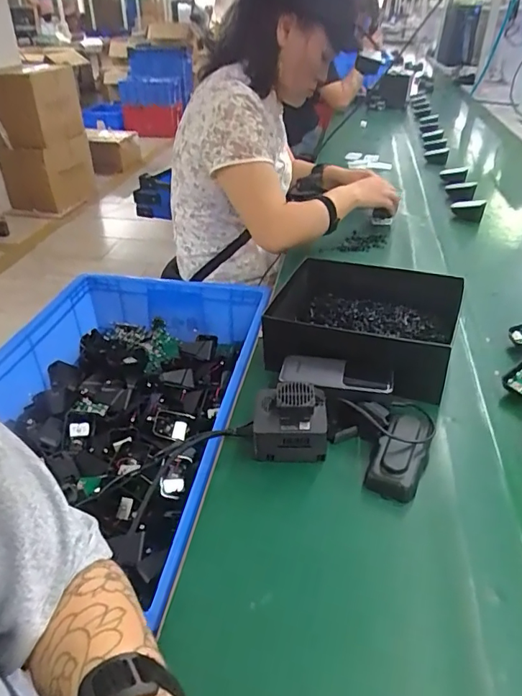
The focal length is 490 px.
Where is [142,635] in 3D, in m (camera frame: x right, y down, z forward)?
(-0.069, 0.167, 0.286)

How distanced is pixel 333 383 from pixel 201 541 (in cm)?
22.1

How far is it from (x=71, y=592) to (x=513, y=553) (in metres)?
0.363

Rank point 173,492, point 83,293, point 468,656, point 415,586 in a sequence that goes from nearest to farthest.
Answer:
point 468,656 < point 415,586 < point 173,492 < point 83,293

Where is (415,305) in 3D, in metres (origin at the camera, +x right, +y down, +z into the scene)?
(0.222, -0.061, 0.710)

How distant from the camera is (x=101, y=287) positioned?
1.002m

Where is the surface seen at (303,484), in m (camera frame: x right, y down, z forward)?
(0.045, 0.142, 0.514)

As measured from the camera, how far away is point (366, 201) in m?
1.028

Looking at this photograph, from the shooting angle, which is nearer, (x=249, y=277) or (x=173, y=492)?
(x=173, y=492)

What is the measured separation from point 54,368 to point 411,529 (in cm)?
64.9

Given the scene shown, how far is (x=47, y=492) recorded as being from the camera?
32.0 centimetres

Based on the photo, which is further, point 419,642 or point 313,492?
point 313,492

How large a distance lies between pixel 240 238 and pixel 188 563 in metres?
0.724

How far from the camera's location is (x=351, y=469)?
52.1cm

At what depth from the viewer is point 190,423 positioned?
0.777 meters

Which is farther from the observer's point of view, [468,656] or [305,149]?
[305,149]

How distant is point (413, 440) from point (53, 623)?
1.178ft

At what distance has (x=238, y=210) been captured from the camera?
99.0 centimetres

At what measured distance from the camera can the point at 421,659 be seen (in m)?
0.383

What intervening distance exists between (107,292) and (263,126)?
44.5 cm

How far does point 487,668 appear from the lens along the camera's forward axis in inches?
14.42

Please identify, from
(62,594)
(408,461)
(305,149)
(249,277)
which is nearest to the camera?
(62,594)

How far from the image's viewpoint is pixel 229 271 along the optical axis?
1.099 metres
